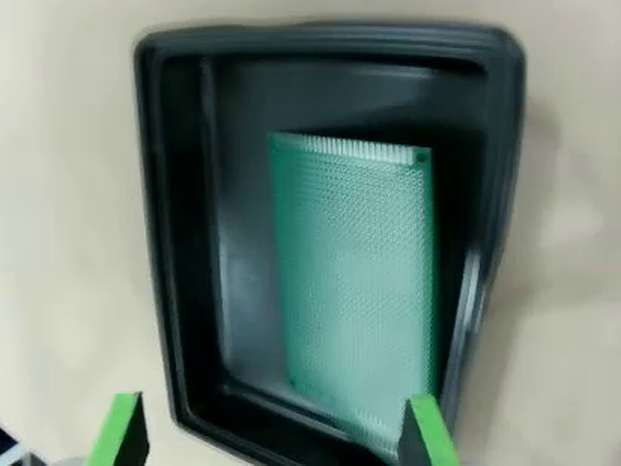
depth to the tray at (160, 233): 218mm
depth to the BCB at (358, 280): 205mm
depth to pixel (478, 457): 209mm
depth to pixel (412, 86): 175mm
